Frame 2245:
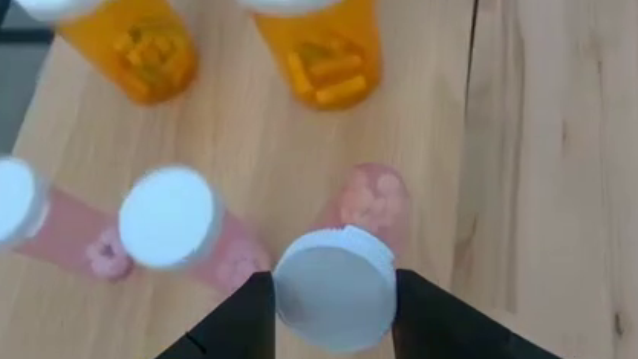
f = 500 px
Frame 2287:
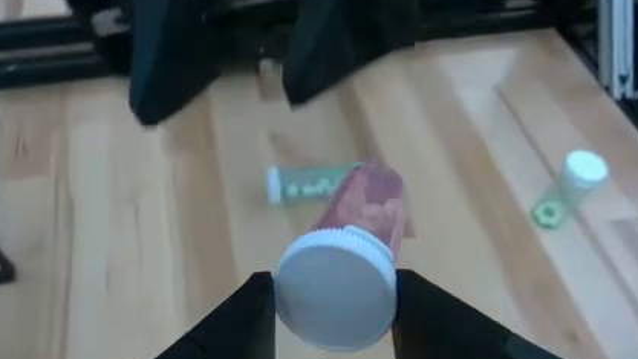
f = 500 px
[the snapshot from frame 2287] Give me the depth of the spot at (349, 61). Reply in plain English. Estimated at 174 mm.
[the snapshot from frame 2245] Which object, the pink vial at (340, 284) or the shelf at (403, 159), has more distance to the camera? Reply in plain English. The shelf is deeper.
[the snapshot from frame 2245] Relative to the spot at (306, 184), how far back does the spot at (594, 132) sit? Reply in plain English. The gap is 137 mm.
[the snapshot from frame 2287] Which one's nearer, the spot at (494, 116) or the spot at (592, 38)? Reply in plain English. The spot at (494, 116), it seems.
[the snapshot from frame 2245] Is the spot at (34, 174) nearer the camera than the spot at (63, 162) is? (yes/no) yes
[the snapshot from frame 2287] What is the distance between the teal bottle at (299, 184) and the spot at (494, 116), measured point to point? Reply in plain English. That's roughly 192 mm.
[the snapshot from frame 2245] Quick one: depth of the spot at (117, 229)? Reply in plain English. Looks like 184 mm.
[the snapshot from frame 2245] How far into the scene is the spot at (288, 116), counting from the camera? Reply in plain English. 197 mm.
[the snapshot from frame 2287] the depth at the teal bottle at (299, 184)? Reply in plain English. 382 mm or so.
